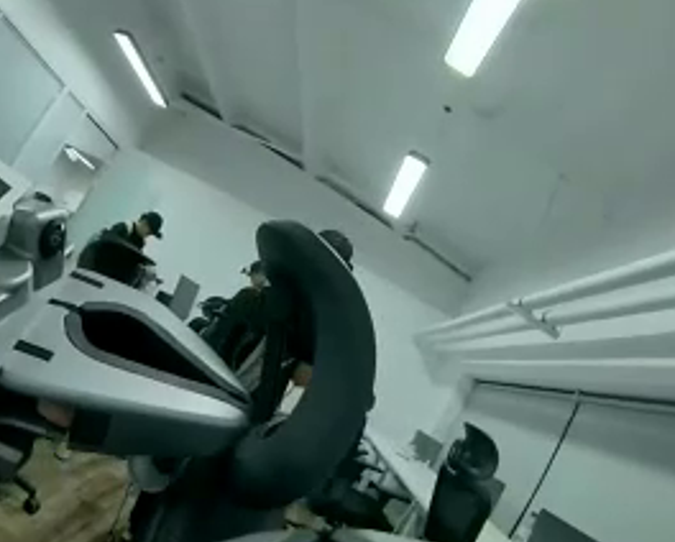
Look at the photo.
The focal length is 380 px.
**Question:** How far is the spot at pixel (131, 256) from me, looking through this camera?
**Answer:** About 48 inches

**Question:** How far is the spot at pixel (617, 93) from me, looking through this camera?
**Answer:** About 77 inches

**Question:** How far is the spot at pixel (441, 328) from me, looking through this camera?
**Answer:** About 153 inches

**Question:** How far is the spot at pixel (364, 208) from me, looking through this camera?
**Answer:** About 206 inches

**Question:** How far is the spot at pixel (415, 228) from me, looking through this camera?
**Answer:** About 189 inches

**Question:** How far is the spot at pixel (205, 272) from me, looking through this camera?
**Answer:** About 188 inches

